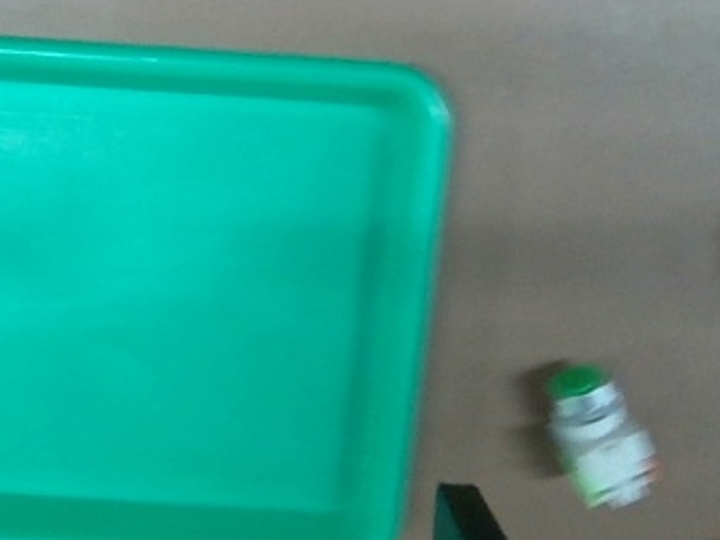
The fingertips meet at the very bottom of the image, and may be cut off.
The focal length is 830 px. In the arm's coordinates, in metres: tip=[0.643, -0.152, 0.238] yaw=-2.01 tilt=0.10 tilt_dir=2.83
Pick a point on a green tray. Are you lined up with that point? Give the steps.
Green tray: pixel (103, 283)
Going straight down, the gripper lands at: (214, 254)
Offset right in the picture ≈ -0.054 m
Offset up in the picture ≈ -0.013 m
Picture right, in the arm's axes = (cos(yaw), sin(yaw)) = (cos(-2.01), sin(-2.01)) = (-0.425, -0.905)
Picture up, in the arm's axes = (-sin(yaw), cos(yaw)) = (0.905, -0.425)
Move = offset right × picture right + offset up × picture up = -0.054 × (-0.425, -0.905) + (-0.013) × (0.905, -0.425) = (0.011, 0.054) m
Target = tip + move = (0.643, -0.152) + (0.011, 0.054) = (0.654, -0.098) m
Length of the move = √(0.011² + 0.054²) = 0.055 m
Lined up (within 0.02 m)? 0.055 ≥ 0.02, so no
